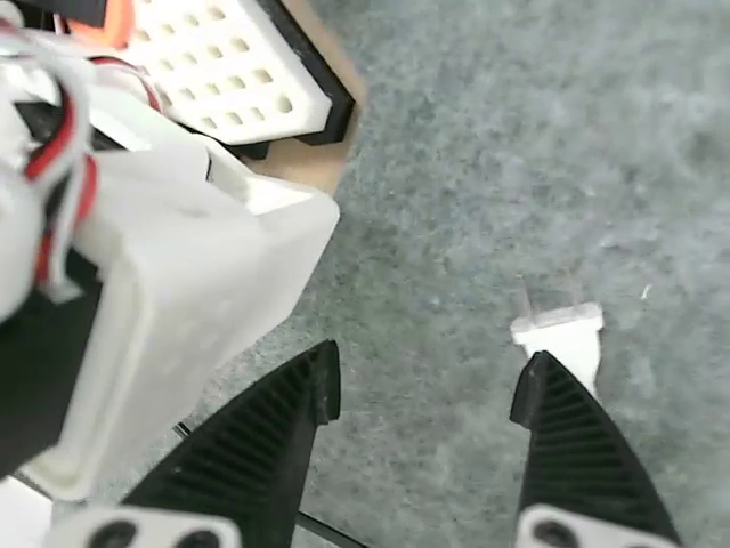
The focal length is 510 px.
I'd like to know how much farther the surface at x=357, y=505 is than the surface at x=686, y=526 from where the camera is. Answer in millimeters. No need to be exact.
36 mm

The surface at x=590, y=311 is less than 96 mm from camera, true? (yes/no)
no

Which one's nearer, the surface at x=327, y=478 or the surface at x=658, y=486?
the surface at x=658, y=486

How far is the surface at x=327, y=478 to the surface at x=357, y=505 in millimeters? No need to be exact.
15 mm

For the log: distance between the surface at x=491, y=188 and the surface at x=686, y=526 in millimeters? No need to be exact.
124 mm

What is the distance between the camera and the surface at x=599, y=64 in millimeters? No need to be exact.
136 mm

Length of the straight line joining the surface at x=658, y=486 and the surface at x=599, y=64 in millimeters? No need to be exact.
128 mm

